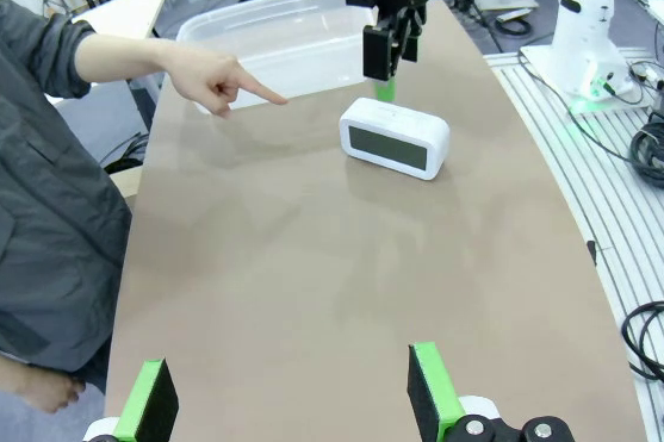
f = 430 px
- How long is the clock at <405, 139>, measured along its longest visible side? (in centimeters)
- 14.1 centimeters, roughly.
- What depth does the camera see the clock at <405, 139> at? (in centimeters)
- 50.1 centimeters or so.
